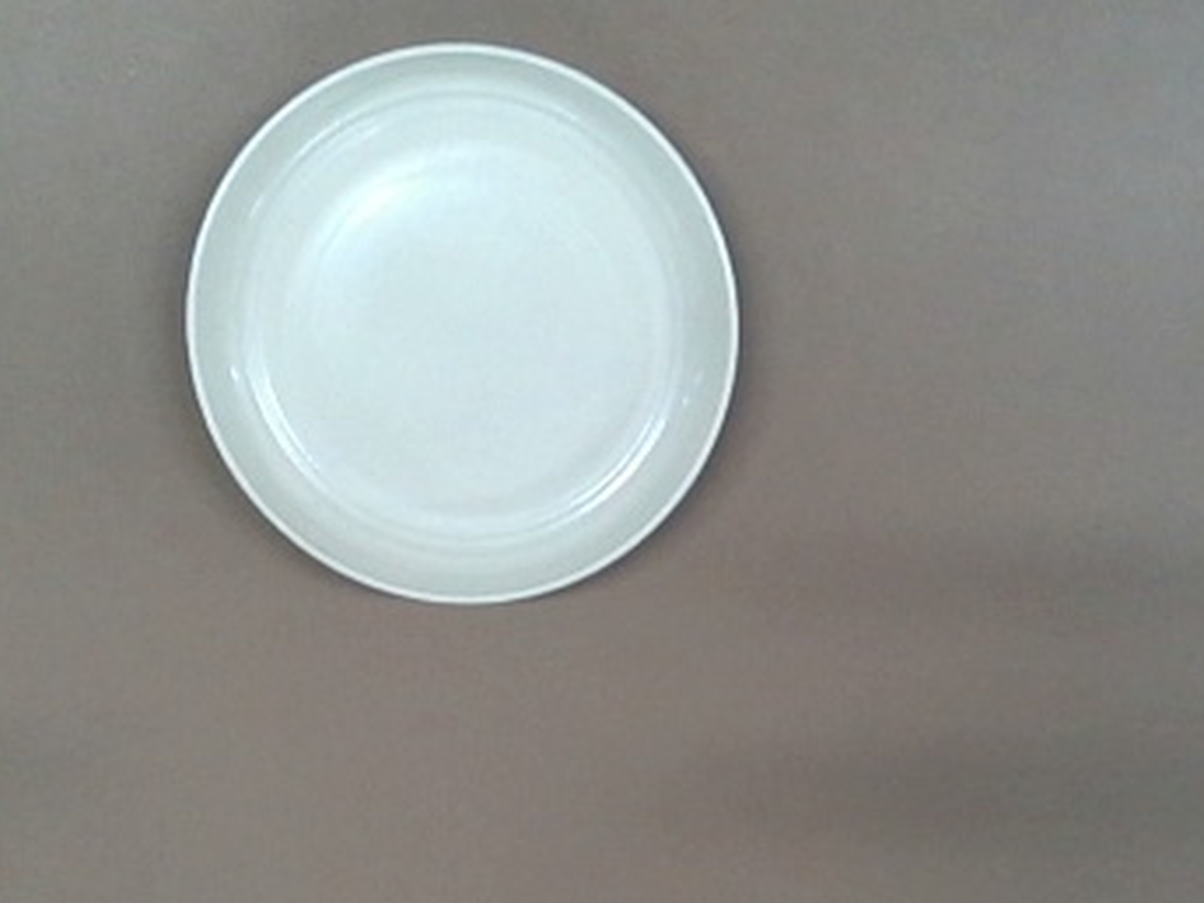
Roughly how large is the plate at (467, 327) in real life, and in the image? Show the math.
Real size: about 19.8 cm
Opposite edges: (462, 47), (462, 600)
Apparent size = 600 - 47 = 553 px
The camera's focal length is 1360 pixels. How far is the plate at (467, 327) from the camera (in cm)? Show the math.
Distance = focal length * real size / apparent size = 1360 * 19.8 / 553 = 48.7 cm
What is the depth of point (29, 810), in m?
0.566
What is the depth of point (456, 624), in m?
0.547
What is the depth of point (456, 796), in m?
0.570
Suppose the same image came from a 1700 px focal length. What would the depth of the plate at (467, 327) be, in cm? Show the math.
Distance = focal length * real size / apparent size = 1700 * 19.8 / 553 = 60.9 cm
